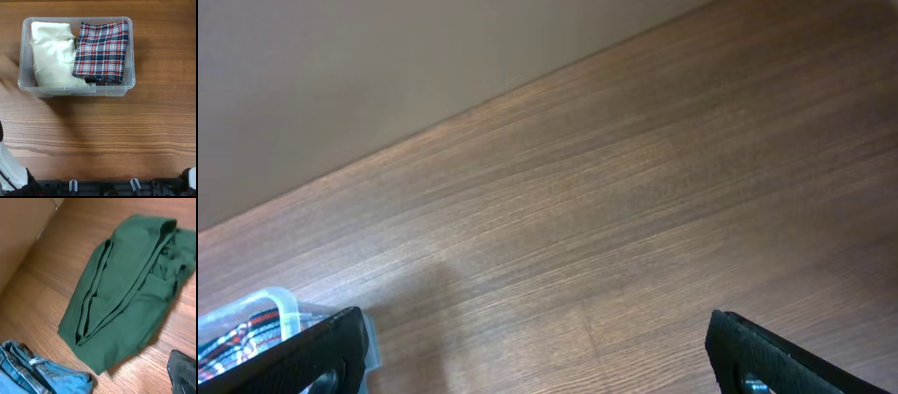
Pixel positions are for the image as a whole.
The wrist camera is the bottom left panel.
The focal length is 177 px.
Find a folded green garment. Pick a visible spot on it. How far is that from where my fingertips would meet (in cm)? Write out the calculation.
Where the fingertips would meet: pixel (82, 359), depth ~ 9.5 cm
Folded green garment: pixel (127, 290), depth ~ 22.7 cm
Forward = object depth - fingertip depth = 22.7 - 9.5 = 13.2 cm
Right of the fingertips ~ 5.7 cm
Down from the fingertips ~ -4.1 cm
Total distance = sqrt(forward**2 + right**2 + down**2) = sqrt(13.2**2 + 5.7**2 + (-4.1)**2) = 15.0 cm
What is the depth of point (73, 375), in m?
0.25
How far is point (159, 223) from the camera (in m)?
0.24
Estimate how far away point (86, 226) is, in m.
0.36
